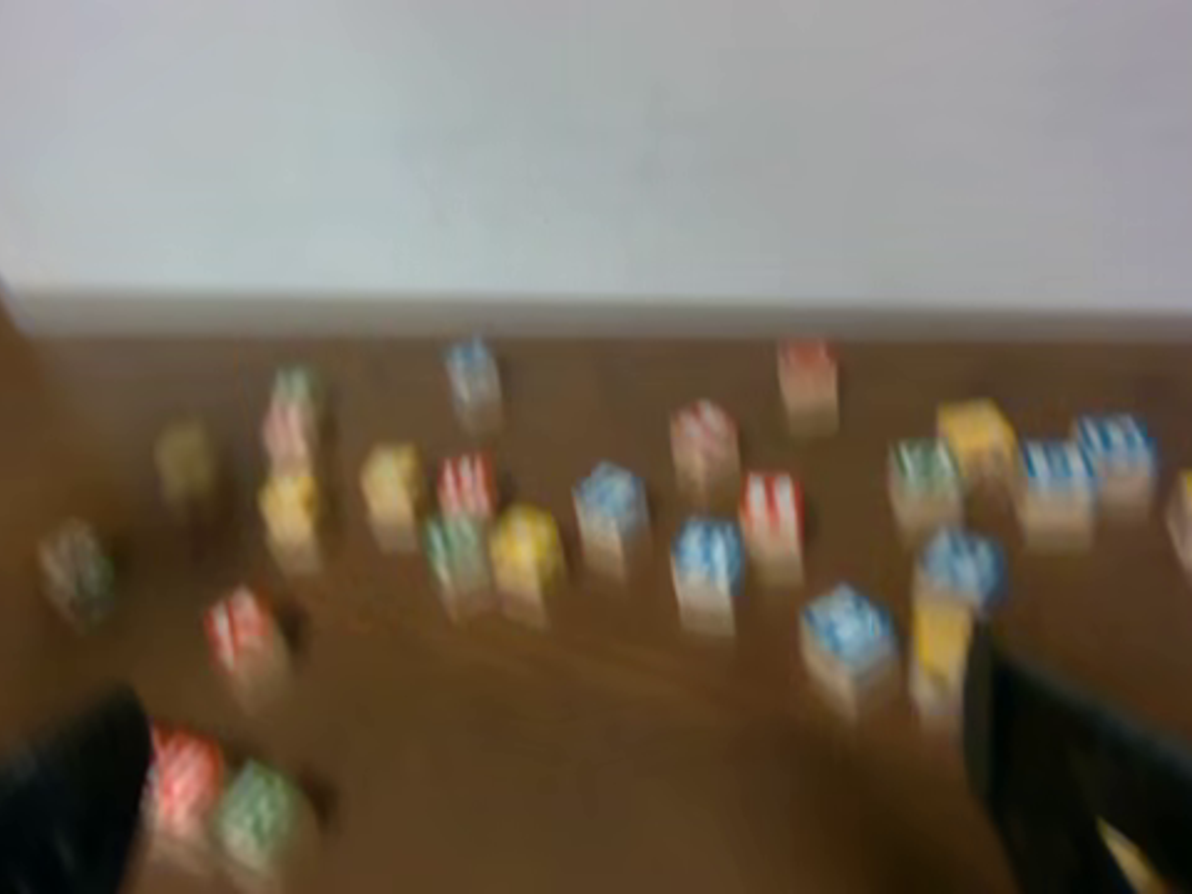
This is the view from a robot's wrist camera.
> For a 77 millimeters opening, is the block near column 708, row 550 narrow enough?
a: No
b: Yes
b
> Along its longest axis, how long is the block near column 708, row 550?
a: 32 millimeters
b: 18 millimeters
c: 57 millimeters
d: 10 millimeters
c
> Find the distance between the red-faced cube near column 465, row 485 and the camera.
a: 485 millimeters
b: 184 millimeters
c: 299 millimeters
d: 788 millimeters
a
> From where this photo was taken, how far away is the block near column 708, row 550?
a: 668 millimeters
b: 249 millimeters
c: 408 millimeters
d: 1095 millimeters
c
